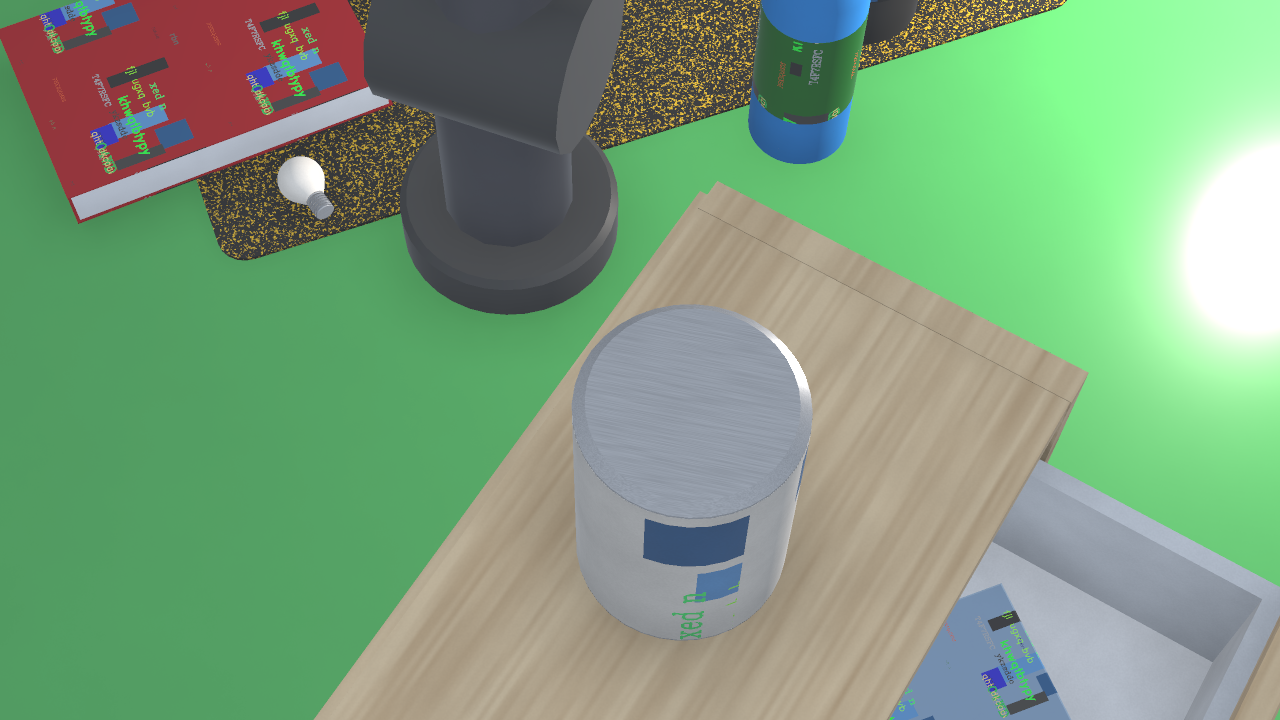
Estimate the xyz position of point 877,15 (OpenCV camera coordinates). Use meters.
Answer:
(0.145, -0.210, 1.173)

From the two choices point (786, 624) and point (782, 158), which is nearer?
point (786, 624)

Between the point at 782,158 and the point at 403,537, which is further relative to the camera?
the point at 782,158

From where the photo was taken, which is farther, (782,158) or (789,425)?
(782,158)

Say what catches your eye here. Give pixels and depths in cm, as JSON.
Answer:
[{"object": "can", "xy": [687, 468], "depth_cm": 57.6}]

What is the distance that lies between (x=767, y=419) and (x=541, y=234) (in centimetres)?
51.0

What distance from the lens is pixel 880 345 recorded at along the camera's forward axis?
0.725 metres

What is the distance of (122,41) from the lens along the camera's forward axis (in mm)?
1156

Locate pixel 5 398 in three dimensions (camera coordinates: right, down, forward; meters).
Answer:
(-0.353, 0.021, 1.070)

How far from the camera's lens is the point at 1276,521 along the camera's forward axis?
104.6 cm

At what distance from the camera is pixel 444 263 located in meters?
1.074

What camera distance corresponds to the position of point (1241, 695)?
692 mm

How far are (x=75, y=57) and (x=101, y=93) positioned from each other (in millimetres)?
33

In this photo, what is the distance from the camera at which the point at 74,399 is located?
42.16 inches

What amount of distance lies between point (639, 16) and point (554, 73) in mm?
296

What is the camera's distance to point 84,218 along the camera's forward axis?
112.5cm

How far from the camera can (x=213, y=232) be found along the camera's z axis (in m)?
1.125

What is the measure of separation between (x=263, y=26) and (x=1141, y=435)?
0.569m
